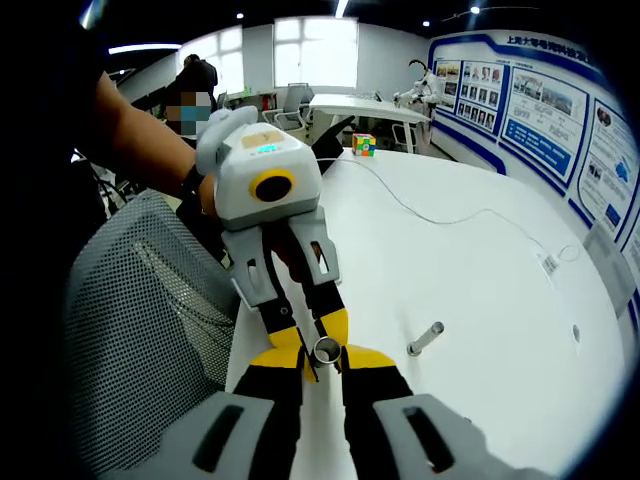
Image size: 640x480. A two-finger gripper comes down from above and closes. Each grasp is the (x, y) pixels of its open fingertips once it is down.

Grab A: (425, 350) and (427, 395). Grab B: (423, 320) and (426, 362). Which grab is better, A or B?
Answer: B

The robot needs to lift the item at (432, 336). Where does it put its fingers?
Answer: [[411, 321], [437, 359]]

